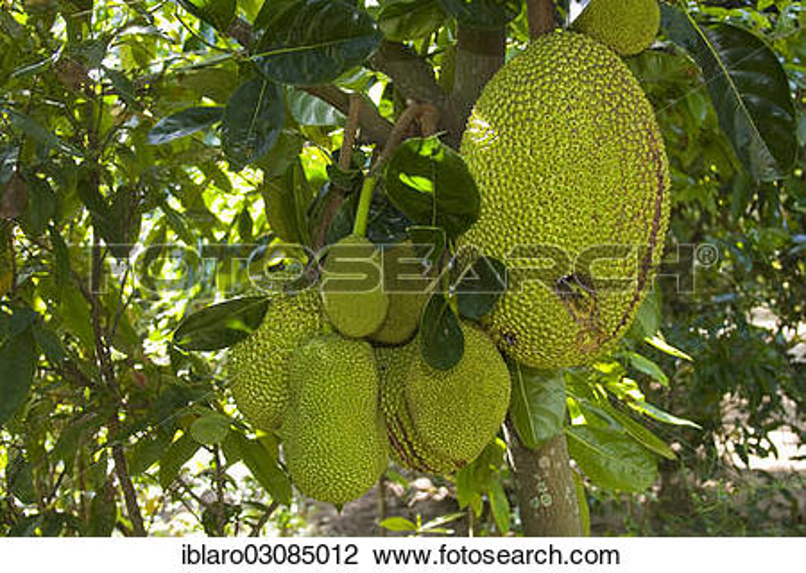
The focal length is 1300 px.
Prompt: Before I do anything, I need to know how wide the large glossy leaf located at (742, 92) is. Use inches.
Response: ~3.4 in

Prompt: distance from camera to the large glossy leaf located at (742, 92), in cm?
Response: ~145.4 cm

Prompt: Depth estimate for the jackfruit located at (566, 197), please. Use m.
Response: ~1.395 m

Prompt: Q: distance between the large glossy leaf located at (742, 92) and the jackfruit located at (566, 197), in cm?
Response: ~24.4 cm

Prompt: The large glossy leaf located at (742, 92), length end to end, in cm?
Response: ~23.1 cm

